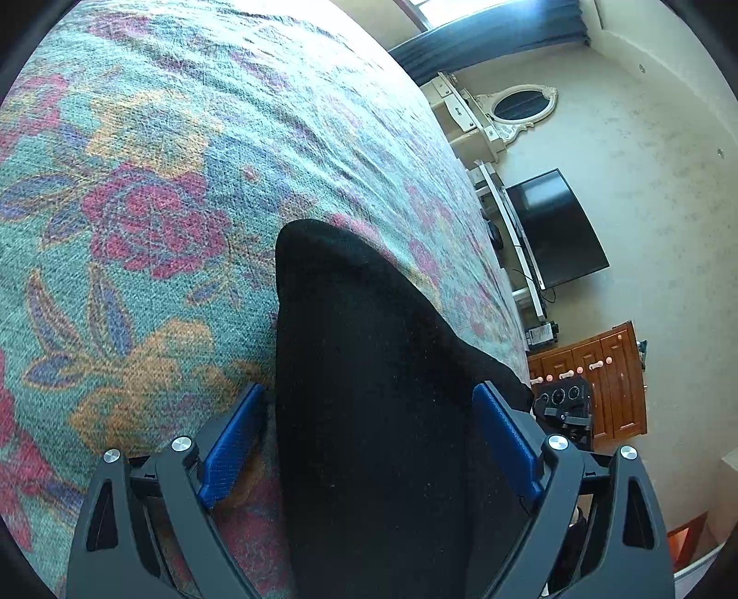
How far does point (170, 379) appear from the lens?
84 millimetres

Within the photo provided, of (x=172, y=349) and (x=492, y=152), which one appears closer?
(x=172, y=349)

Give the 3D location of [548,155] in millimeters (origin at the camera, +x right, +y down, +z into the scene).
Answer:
(1639, -1376, 1912)

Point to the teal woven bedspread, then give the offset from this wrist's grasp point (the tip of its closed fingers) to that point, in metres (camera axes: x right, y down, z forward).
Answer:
(194, 152), offset (-0.092, -0.117, -0.018)

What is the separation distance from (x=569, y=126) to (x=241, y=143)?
10.003ft

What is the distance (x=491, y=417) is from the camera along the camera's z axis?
0.10 m

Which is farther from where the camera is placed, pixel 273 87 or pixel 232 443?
pixel 273 87

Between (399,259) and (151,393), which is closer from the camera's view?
(151,393)

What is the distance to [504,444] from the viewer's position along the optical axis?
3.34 inches

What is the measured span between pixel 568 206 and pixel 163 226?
229.8cm

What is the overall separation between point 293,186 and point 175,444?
160 millimetres

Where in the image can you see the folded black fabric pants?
[369,392]

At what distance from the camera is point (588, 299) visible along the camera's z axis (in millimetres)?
1619

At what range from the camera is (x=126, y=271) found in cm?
7.8

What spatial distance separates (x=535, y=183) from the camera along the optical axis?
71.78 inches

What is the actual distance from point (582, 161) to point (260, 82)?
8.960 ft

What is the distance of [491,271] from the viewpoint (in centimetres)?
65.9

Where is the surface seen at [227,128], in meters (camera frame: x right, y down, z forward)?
(-0.088, -0.111, 0.134)

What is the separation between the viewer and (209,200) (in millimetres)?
117
